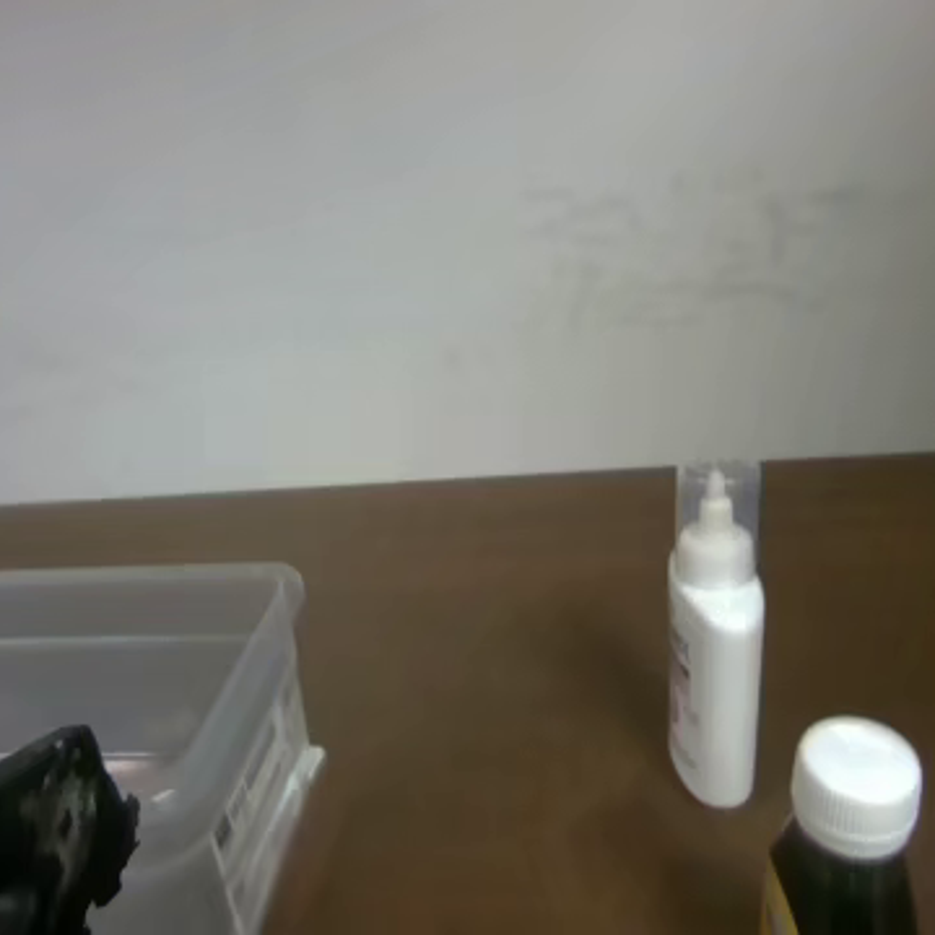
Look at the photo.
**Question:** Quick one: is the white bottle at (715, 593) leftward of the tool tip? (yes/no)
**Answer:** no

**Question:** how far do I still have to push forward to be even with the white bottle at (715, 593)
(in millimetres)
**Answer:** 187

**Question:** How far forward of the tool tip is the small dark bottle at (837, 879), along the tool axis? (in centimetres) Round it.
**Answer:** 8

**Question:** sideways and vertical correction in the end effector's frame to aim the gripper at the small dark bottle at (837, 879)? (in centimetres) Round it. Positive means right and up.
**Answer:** +8, -11

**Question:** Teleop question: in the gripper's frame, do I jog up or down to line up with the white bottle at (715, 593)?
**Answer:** down

